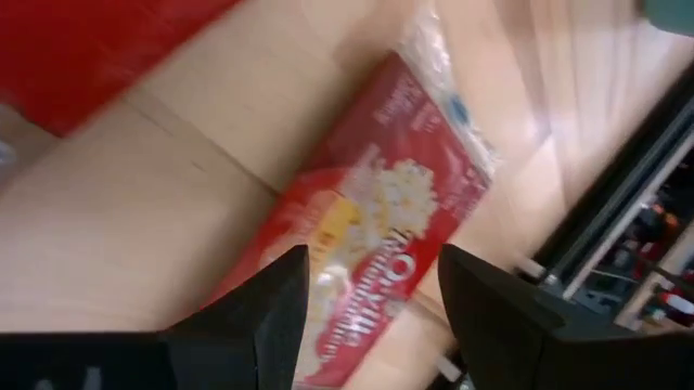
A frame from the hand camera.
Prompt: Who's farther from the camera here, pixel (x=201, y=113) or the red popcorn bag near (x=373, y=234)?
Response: The farther one is the red popcorn bag near (x=373, y=234).

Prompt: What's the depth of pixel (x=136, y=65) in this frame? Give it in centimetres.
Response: 8 centimetres or so.

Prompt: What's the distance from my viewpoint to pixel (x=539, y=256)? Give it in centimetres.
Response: It's 29 centimetres away.

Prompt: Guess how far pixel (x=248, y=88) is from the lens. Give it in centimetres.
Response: Roughly 11 centimetres.

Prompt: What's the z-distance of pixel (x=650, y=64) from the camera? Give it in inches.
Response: The depth is 10 inches.

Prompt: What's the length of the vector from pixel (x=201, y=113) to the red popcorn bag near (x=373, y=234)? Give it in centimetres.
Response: Roughly 8 centimetres in a straight line.

